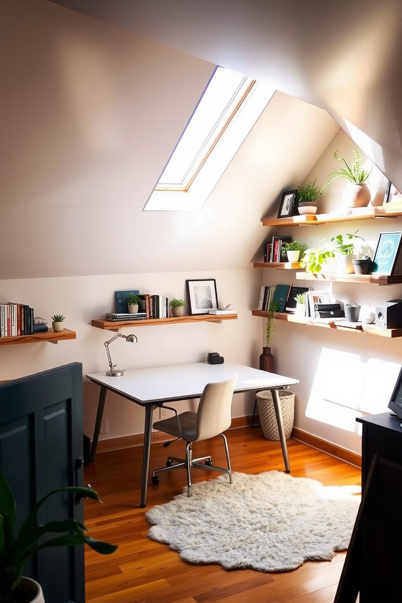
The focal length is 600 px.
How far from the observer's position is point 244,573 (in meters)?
3.08

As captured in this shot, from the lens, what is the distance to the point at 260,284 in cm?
566

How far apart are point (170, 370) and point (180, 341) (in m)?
0.46

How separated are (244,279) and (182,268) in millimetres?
667

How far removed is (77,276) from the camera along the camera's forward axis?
4719mm

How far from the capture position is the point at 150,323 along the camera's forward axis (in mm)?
4832

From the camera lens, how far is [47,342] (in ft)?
15.2

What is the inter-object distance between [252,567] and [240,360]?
2.61 meters

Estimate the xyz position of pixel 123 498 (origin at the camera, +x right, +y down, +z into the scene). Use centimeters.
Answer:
(-52, 131, 398)

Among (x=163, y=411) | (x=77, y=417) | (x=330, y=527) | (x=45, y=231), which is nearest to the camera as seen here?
(x=77, y=417)

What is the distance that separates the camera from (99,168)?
391cm

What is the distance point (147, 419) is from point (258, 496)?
0.89 m

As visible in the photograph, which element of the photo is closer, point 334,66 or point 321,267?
point 334,66

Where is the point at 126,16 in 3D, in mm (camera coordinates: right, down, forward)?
(-311, -1190, 2506)

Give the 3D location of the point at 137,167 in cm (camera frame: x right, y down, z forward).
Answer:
(-42, -90, 402)

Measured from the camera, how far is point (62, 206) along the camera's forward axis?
410cm

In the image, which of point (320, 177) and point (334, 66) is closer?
point (334, 66)

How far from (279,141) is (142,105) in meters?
1.27

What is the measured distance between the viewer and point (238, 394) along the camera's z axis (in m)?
5.55

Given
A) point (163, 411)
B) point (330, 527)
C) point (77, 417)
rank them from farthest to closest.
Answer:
1. point (163, 411)
2. point (330, 527)
3. point (77, 417)

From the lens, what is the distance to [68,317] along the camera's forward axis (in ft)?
15.4

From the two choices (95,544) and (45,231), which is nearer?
(95,544)

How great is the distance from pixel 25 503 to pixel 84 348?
2.66 meters
